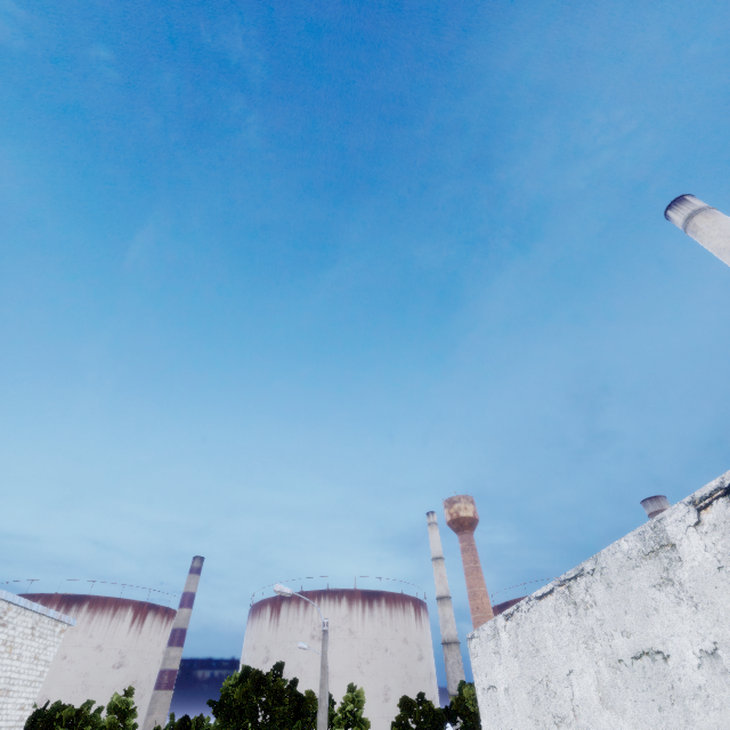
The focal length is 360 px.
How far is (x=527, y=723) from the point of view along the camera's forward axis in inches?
375

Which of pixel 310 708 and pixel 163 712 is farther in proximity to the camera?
pixel 163 712

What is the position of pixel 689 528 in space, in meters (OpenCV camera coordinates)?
(4.75, 2.40, 5.34)

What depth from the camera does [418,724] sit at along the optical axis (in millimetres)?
37500

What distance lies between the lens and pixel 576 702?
7664 millimetres

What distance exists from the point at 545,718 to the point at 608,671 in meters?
3.35

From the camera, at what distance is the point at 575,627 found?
25.5ft

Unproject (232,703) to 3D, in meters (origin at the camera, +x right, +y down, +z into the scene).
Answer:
(-13.31, 33.88, 36.56)

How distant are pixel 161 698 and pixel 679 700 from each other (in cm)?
10994

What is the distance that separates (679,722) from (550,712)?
14.0 feet

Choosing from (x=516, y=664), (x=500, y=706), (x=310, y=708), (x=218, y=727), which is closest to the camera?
(x=516, y=664)

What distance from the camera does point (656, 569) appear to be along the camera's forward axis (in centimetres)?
587

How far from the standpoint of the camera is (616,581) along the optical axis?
6688mm

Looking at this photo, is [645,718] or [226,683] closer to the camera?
[645,718]

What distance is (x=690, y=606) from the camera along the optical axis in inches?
208

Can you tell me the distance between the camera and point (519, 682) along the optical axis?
9.99 meters

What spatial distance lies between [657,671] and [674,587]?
58.7 inches

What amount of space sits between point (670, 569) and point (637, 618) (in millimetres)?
1301

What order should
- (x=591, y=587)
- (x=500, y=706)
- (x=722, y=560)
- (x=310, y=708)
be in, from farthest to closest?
(x=310, y=708), (x=500, y=706), (x=591, y=587), (x=722, y=560)

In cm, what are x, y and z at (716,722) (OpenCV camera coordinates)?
(471, 478, 488)

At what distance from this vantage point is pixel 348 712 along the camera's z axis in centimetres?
3850

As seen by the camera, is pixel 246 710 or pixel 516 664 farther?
pixel 246 710

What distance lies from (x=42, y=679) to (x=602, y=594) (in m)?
33.7
